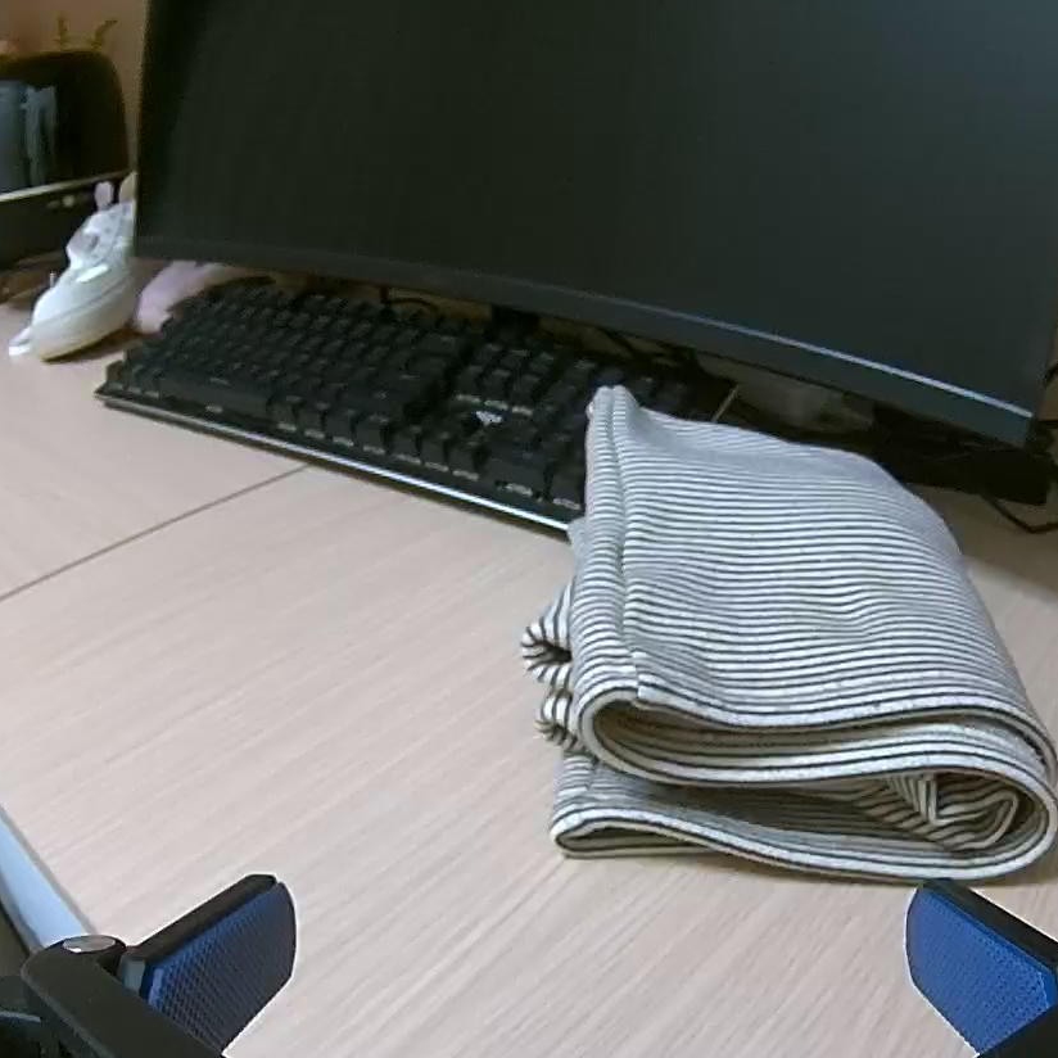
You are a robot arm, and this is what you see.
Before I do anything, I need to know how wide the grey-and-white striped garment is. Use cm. 14.7 cm
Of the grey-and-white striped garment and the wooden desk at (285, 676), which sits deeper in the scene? the wooden desk
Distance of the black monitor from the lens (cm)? 40.8 cm
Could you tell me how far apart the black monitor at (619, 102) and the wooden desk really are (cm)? 30.9 cm
